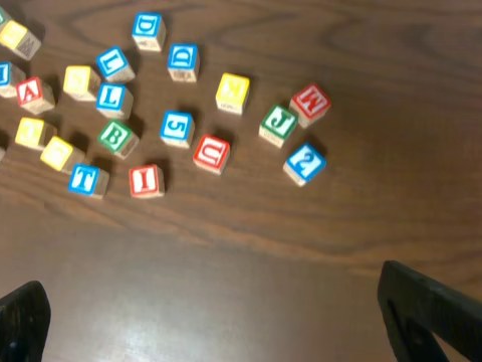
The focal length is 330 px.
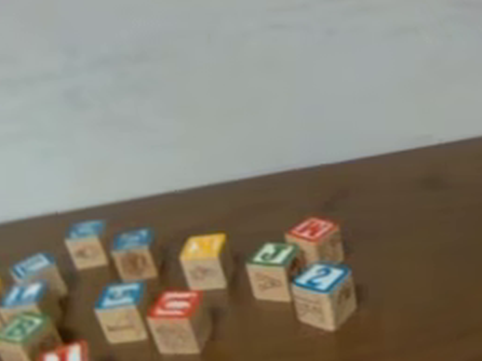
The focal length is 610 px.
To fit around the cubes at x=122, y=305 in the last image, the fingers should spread 3 cm.
